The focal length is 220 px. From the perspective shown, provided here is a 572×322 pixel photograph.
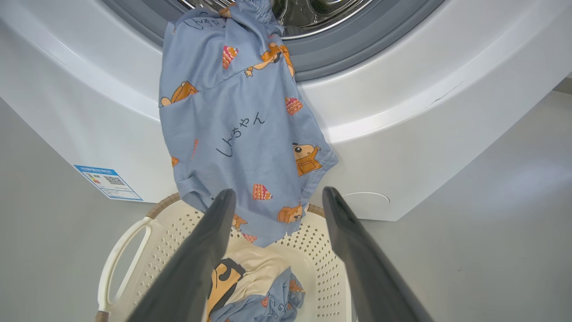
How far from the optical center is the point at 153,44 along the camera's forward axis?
7.65 inches

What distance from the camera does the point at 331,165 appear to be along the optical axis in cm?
27.2

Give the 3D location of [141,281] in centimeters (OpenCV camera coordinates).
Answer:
(-18.2, 15.6, 26.7)

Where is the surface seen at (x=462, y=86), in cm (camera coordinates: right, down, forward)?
(16.6, -6.6, 20.2)

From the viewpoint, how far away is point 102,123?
244 mm

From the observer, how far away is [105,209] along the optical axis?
41.5cm

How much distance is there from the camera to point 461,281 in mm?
387

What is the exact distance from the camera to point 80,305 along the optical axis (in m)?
0.330

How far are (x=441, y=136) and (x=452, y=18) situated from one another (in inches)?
5.11

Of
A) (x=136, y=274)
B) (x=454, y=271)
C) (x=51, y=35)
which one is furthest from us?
(x=454, y=271)

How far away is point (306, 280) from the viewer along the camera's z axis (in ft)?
1.214

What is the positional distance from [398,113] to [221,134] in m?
0.183

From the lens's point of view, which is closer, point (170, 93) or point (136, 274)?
point (170, 93)

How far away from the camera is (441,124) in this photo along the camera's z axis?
0.785 ft

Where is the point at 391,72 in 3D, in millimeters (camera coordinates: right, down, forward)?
(102, -81, 212)

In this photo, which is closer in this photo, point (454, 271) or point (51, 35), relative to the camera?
point (51, 35)

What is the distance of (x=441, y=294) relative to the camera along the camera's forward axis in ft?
1.222

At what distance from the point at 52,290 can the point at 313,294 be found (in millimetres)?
434

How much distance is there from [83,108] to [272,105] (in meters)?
0.208

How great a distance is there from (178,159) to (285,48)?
150 millimetres

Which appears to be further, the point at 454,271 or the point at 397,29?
the point at 454,271

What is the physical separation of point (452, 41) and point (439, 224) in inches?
15.97

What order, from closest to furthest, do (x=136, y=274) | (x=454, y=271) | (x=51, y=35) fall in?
1. (x=51, y=35)
2. (x=136, y=274)
3. (x=454, y=271)
